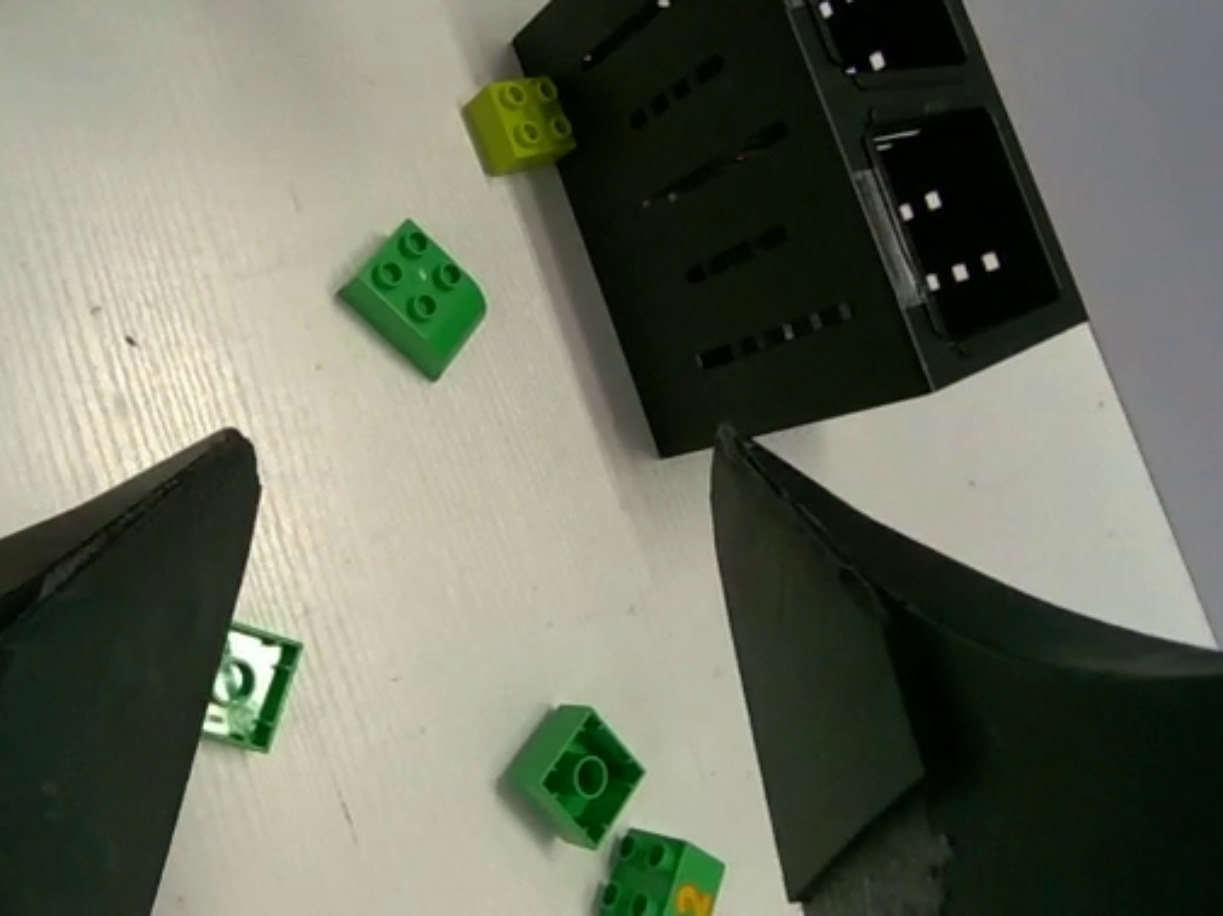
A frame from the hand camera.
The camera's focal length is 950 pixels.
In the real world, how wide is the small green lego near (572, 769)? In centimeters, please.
3.7 centimetres wide.
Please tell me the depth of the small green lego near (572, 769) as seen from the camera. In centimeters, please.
30.9 centimetres.
